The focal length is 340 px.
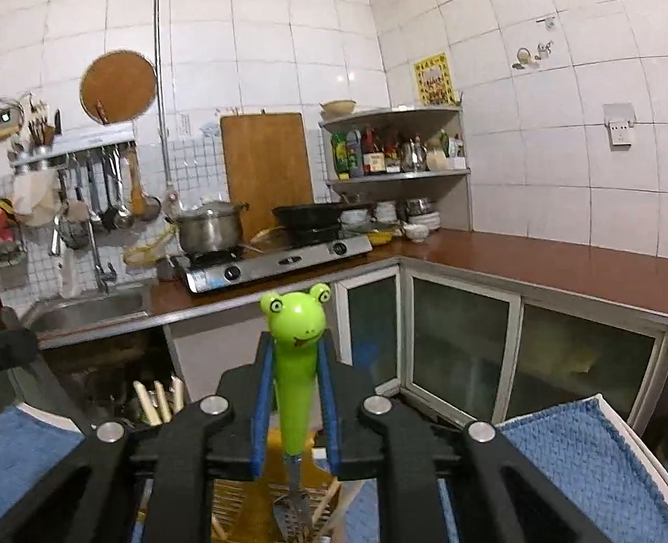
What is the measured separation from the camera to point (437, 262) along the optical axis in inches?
47.36

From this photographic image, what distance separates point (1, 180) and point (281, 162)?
1377mm

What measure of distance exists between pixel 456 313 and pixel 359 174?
0.877 metres

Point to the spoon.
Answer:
(53, 386)

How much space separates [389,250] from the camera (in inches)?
57.45

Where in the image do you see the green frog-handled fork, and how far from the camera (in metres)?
[295,375], 0.112 metres

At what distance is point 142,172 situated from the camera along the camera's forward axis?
4.192 ft

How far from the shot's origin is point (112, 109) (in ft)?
3.744

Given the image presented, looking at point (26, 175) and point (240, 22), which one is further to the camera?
point (240, 22)

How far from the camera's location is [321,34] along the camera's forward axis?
1.616 m

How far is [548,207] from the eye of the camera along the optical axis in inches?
50.39

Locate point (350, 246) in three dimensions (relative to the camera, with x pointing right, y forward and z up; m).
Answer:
(0.063, 1.314, 0.093)

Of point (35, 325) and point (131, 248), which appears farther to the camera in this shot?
point (131, 248)

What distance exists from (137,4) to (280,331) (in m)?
1.854

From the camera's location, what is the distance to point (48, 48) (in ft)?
2.939

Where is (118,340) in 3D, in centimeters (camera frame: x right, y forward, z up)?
(-68.9, 94.1, -23.5)

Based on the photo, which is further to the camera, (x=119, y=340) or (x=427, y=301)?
(x=427, y=301)

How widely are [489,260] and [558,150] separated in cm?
60.5

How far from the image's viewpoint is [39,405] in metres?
0.783
